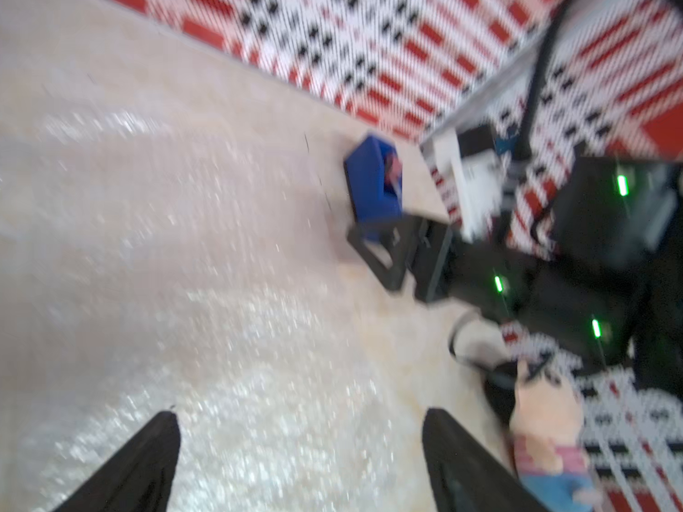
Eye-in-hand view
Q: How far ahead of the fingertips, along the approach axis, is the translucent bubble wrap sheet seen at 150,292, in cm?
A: roughly 15.7 cm
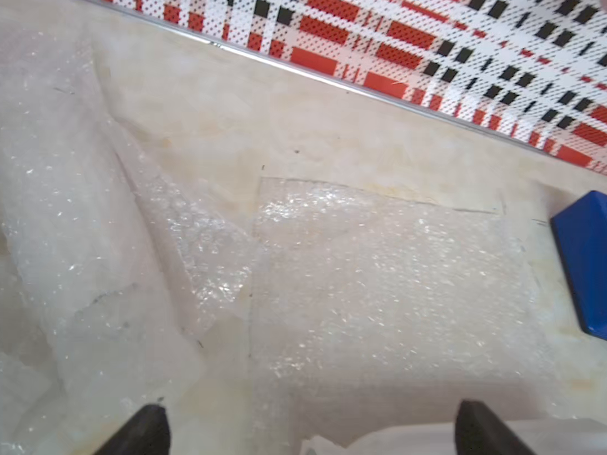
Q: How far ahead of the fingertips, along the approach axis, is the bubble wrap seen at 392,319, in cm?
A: roughly 19.6 cm
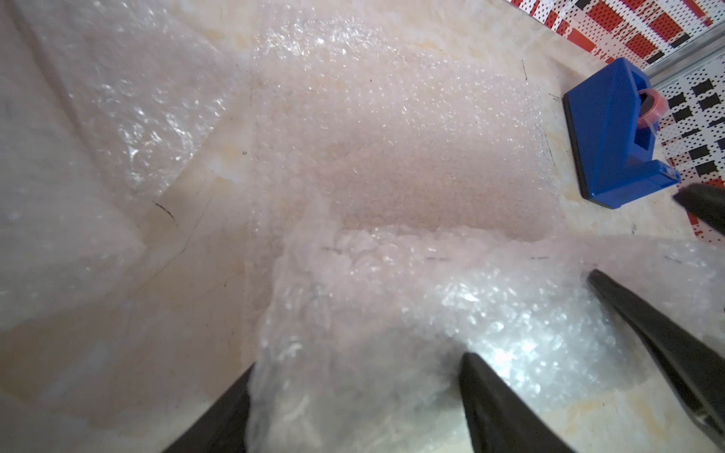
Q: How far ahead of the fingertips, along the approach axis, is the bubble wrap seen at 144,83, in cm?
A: roughly 5.8 cm
